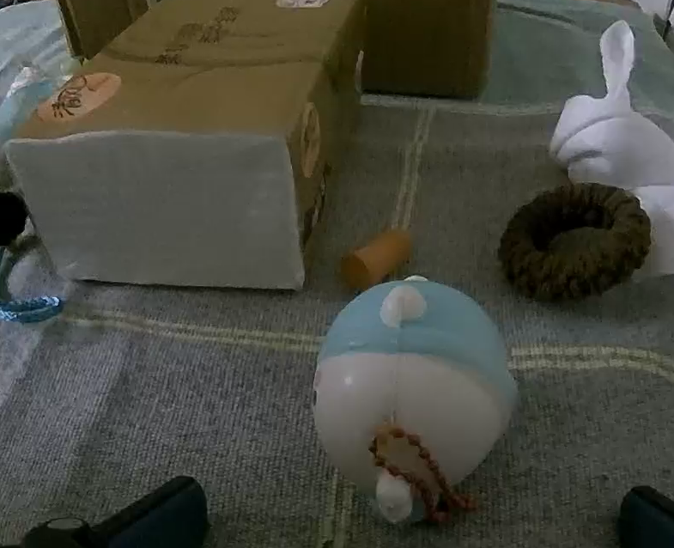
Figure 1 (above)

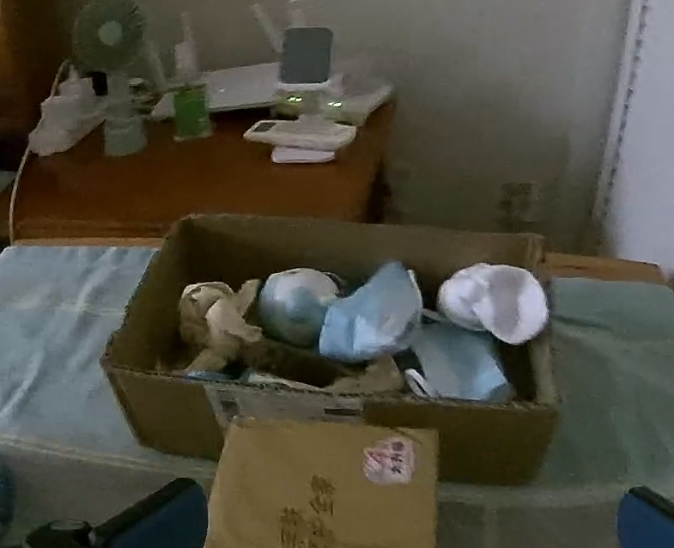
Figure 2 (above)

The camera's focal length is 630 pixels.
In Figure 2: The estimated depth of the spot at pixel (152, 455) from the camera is 342 millimetres.
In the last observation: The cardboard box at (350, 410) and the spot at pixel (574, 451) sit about 133 millimetres from each other.
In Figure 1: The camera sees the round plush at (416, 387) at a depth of 127 millimetres.
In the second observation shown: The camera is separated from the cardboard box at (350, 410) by 288 millimetres.
